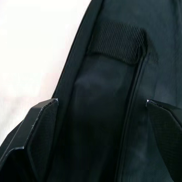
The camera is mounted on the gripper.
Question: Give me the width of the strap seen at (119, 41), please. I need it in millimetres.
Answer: 40 millimetres

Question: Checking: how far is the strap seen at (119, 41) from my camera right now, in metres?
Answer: 0.114 metres

